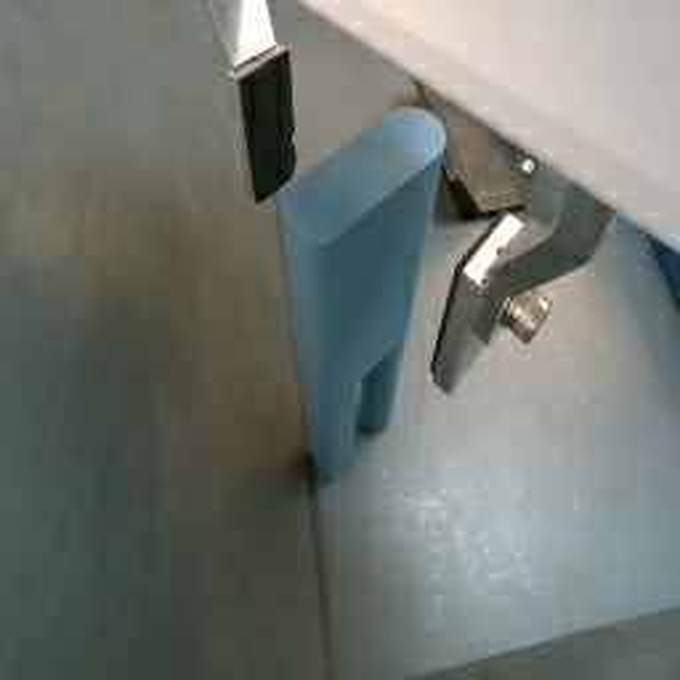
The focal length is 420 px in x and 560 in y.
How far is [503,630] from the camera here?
202 mm

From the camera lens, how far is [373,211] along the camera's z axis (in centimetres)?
11.3

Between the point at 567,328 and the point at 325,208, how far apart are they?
22.4cm

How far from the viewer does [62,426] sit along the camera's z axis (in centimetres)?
15.1

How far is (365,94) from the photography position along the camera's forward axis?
14.60 inches

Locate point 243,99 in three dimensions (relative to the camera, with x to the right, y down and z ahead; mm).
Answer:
(-26, -52, 120)

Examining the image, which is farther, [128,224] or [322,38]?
[322,38]

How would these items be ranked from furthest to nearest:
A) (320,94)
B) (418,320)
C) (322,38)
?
(322,38)
(320,94)
(418,320)

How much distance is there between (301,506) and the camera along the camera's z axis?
21.4 centimetres

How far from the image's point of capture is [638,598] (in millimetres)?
206

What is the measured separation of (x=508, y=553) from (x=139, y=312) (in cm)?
20.6

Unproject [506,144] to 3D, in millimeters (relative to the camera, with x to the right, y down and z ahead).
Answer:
(140, -118, 332)

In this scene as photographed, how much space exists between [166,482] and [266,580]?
56 millimetres

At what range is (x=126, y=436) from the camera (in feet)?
0.540

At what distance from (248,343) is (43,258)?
9.9 centimetres

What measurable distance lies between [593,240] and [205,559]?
15.8 centimetres

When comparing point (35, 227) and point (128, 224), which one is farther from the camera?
point (128, 224)

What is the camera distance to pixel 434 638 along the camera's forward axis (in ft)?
0.660

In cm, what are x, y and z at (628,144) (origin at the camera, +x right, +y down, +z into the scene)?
(4.5, -2.2, 6.2)

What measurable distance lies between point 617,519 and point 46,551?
264 mm

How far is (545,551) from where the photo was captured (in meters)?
0.216

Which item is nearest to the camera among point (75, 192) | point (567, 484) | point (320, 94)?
point (75, 192)

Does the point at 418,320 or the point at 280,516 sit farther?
the point at 418,320
